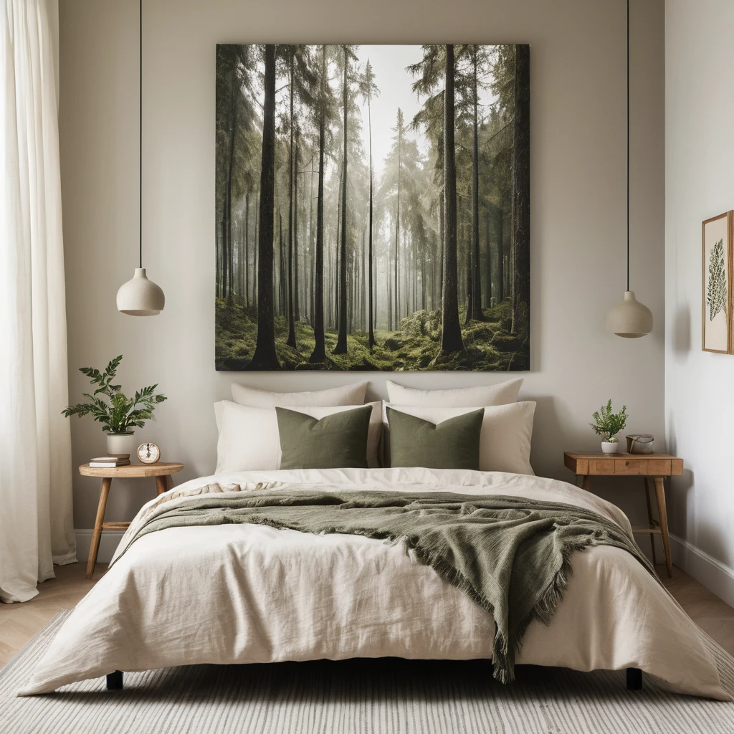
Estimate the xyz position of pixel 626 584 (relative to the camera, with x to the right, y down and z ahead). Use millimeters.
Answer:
(886, 744, 2465)

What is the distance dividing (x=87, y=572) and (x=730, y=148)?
4138 millimetres

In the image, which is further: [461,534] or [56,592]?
[56,592]

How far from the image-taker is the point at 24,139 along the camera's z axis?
3902 millimetres

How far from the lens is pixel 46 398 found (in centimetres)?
414

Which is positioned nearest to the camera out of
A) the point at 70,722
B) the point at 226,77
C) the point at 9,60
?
the point at 70,722

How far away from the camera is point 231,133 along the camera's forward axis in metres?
4.46

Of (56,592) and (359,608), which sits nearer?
(359,608)

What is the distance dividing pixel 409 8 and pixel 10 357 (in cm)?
313

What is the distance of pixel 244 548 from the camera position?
8.42 ft

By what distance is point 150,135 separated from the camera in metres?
4.48

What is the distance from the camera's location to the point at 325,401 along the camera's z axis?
4332mm

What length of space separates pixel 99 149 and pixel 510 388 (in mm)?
2920

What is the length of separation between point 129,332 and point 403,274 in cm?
175

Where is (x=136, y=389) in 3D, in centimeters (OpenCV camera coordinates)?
(-144, 14, 450)

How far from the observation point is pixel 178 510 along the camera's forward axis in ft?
9.94

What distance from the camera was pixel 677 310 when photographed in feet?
14.3

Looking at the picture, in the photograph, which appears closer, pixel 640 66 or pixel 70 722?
pixel 70 722

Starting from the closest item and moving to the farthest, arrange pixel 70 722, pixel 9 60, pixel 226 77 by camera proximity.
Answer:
pixel 70 722 → pixel 9 60 → pixel 226 77

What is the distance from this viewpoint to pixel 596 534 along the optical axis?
2678 mm

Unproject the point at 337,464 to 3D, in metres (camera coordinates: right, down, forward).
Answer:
(-0.16, 0.53, 3.92)

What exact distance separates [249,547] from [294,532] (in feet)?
0.63

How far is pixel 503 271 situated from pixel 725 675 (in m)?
2.55
